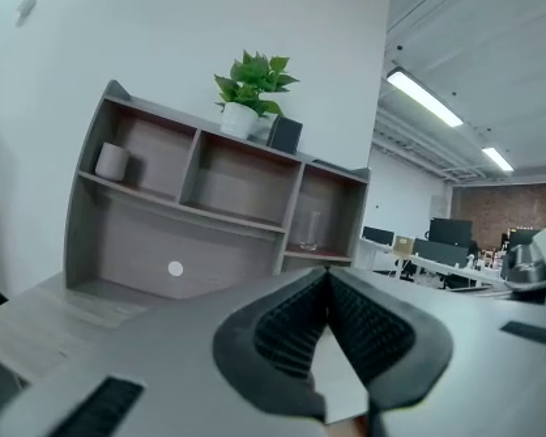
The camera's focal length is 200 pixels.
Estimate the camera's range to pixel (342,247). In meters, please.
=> 0.710 meters
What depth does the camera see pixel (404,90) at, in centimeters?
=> 131.1 centimeters
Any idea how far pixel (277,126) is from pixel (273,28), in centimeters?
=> 48.7 centimeters
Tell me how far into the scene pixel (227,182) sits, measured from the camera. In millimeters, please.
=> 663 millimeters
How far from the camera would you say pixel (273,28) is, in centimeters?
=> 58.2 centimeters
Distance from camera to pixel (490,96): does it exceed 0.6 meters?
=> Yes
